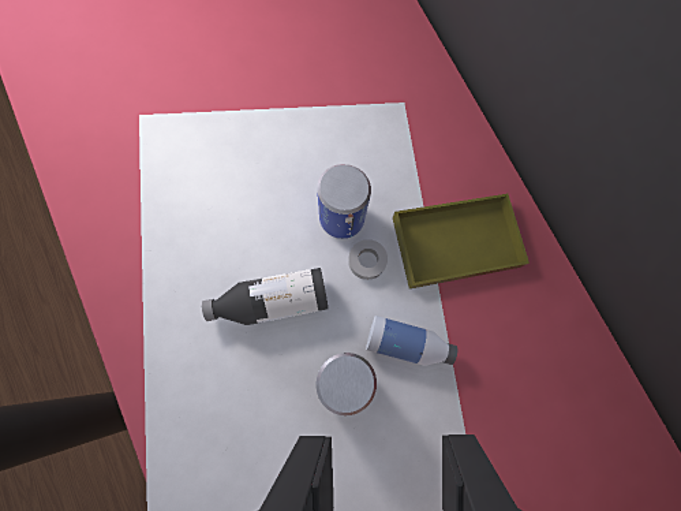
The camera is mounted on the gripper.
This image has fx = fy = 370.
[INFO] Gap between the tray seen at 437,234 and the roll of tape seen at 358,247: 2.6 centimeters
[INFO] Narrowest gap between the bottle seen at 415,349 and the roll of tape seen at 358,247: 6.1 centimeters
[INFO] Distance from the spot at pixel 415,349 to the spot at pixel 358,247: 18.0 centimeters
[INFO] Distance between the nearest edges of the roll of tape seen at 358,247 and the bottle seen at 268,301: 4.6 centimeters
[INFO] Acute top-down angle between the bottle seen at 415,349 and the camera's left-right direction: 16 degrees
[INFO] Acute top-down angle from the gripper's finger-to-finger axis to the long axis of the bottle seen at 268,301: 12 degrees
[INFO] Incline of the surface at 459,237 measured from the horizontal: 0 degrees
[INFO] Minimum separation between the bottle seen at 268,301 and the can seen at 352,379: 6.8 centimeters
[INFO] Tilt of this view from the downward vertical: 16 degrees
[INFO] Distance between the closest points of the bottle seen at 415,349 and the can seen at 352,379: 1.6 centimeters
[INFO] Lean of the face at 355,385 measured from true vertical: 90 degrees
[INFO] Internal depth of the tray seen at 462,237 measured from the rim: 2.3 centimeters
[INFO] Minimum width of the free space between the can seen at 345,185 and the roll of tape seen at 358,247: 1.6 centimeters
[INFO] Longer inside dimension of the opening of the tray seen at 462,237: 19.1 centimeters
